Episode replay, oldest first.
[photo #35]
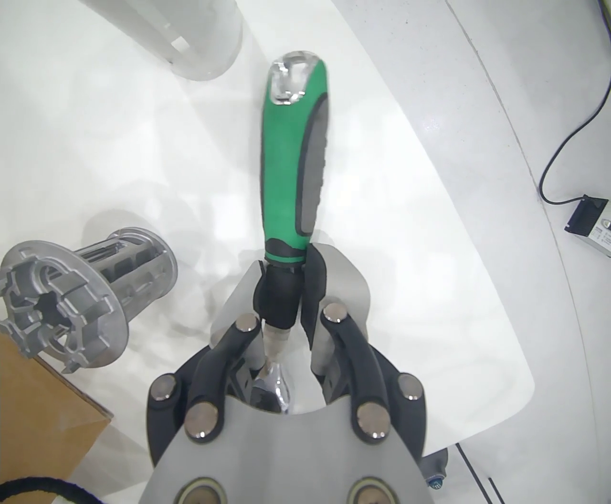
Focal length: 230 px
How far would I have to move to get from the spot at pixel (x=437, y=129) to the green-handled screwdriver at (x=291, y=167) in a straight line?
Around 717 mm.
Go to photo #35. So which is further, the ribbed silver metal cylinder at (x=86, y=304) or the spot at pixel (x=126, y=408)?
The spot at pixel (x=126, y=408).
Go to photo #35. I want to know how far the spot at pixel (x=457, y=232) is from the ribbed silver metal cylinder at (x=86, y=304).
I'd say 172 mm.
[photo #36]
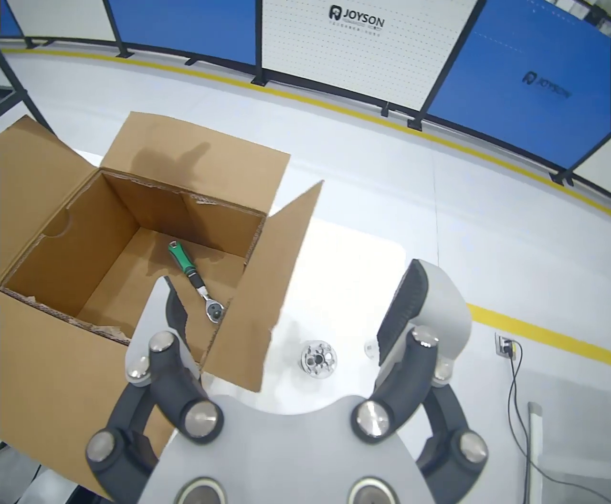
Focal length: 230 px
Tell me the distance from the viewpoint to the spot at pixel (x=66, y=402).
The camera is 203 mm from the spot at pixel (x=66, y=402).
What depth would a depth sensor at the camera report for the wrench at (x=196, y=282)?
It's roughly 427 mm from the lens.
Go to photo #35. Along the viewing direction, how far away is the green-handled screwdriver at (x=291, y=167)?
Roughly 89 mm from the viewpoint.
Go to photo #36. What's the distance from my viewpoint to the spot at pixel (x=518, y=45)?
That's 1341 mm.
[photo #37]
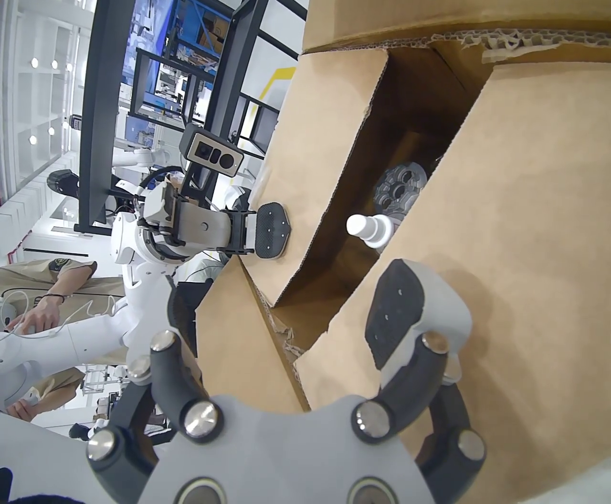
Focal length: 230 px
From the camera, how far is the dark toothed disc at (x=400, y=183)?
It's 232 mm away.
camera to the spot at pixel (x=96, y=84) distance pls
Its depth is about 506 mm.
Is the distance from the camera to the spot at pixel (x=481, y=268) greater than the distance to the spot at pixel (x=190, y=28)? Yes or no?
No
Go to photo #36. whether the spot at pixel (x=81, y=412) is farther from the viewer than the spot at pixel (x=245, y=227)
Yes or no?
No
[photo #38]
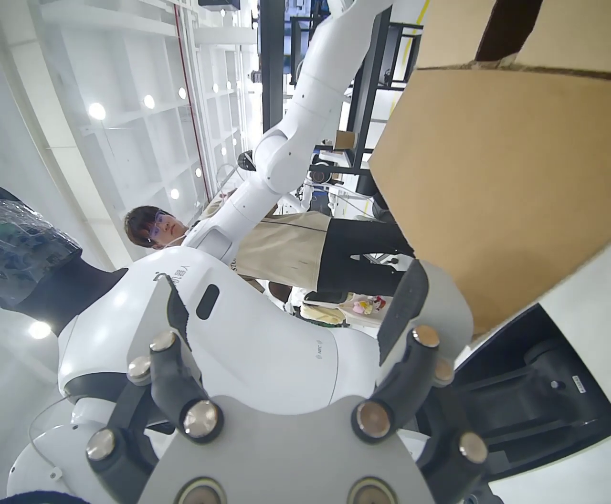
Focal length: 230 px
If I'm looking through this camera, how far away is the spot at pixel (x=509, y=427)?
It's roughly 506 mm from the lens.
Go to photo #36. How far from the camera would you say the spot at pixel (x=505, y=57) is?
Somewhere near 1431 mm.
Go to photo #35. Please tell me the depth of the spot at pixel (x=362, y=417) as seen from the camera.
55 mm or so.
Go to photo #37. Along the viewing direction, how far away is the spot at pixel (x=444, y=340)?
Roughly 71 mm from the viewpoint.
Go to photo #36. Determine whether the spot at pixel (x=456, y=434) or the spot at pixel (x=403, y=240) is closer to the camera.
The spot at pixel (x=456, y=434), I think.
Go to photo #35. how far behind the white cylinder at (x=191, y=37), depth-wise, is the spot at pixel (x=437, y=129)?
Something like 534 mm.
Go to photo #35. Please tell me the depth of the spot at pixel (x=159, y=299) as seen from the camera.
Approximately 140 mm.
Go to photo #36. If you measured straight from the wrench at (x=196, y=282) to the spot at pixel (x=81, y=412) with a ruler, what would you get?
Roughly 243 mm.
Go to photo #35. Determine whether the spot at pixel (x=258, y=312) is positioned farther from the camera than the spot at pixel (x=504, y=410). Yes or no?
No
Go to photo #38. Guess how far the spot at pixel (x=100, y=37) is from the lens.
Maybe 2677 mm.
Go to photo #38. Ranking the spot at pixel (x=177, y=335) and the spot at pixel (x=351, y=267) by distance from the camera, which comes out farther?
I'd go with the spot at pixel (x=351, y=267).
